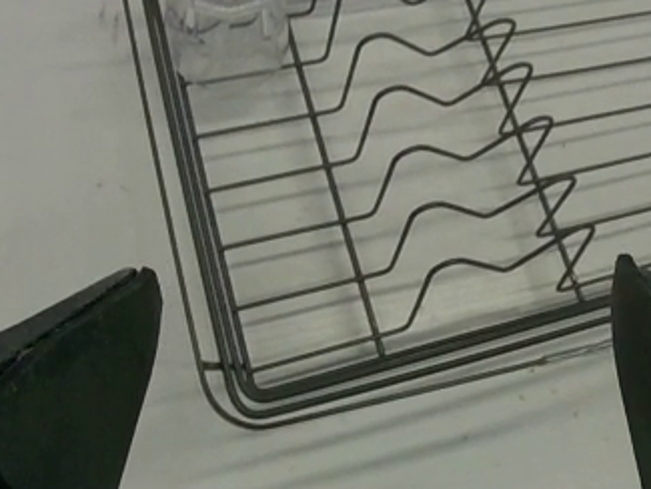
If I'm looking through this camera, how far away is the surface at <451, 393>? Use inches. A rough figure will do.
16 in
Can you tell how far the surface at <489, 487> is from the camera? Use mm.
389 mm
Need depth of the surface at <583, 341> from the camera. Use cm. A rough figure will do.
42 cm
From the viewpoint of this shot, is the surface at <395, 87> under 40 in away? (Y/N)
Y
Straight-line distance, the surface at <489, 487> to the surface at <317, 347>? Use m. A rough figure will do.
0.11 m
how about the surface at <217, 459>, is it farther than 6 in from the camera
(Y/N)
Y
